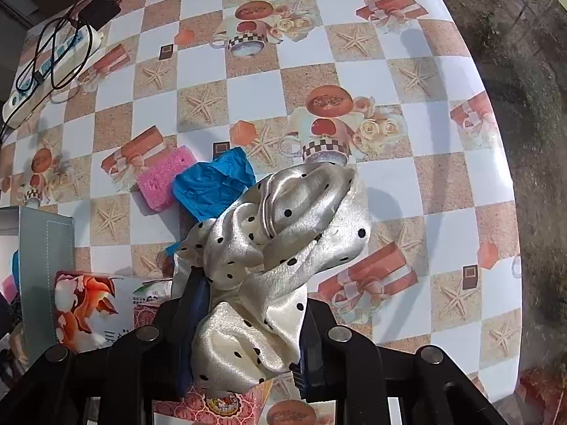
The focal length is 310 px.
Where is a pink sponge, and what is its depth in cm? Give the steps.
Pixel: (154, 182)
Endpoints: (144, 198), (194, 158)
Apparent size = √((194 - 144)² + (198 - 158)²) = 64 px
Real size ≈ 7.2 cm
Depth = focal length × real size / apparent size = 310 × 7.2 / 64 = 34.9 cm
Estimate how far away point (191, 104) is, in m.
0.361
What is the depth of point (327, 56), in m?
0.333
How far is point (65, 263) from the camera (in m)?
0.341
